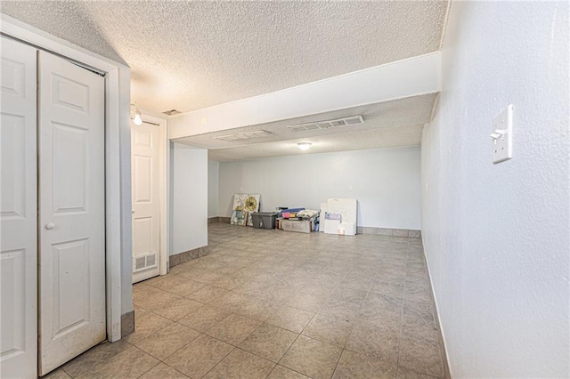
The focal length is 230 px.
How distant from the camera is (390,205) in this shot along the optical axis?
19.9ft

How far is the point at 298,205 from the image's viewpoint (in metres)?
7.48

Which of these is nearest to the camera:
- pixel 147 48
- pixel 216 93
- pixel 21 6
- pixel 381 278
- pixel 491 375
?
pixel 491 375

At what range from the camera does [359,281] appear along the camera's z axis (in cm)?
314

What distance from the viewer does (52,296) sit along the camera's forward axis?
1590 millimetres

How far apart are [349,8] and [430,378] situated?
94.8 inches

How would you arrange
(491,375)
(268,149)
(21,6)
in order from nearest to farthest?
(491,375) < (21,6) < (268,149)

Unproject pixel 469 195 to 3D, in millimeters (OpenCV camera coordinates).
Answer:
(769, 24, 970)

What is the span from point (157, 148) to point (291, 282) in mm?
2673

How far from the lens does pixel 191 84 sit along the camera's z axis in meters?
2.45

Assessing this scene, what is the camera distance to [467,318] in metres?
1.02

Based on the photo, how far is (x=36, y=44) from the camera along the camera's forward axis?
1558 mm

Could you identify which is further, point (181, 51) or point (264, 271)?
point (264, 271)

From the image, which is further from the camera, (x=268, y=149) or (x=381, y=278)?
(x=268, y=149)

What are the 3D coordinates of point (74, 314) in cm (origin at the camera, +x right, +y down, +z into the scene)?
(-154, 91, 170)

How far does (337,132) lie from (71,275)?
309 centimetres

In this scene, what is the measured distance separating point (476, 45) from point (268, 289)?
284 cm

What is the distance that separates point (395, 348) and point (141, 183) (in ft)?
11.1

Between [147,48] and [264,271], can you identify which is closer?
[147,48]

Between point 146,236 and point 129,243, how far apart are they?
4.40 feet

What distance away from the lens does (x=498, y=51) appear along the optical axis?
0.68m

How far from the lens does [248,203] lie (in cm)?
811

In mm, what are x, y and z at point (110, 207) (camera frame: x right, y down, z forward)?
(-1415, 148, 1894)
